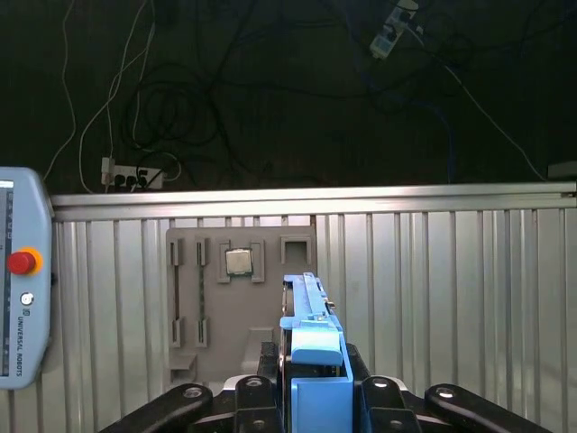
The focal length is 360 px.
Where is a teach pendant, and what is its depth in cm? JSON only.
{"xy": [18, 299], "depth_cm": 46.7}
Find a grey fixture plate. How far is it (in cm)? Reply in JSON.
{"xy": [239, 299], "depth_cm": 49.7}
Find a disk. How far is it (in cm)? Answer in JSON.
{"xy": [311, 343], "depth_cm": 12.7}
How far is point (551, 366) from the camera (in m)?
0.515
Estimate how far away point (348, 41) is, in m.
1.323
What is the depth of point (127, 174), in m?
1.313
